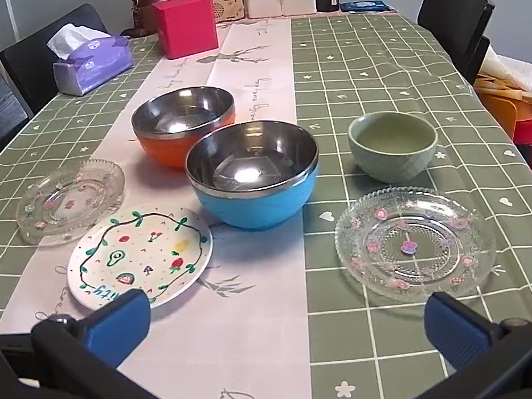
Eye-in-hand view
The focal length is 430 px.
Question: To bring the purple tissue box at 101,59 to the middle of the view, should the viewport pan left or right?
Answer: left

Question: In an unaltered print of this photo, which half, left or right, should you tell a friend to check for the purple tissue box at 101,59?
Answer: left

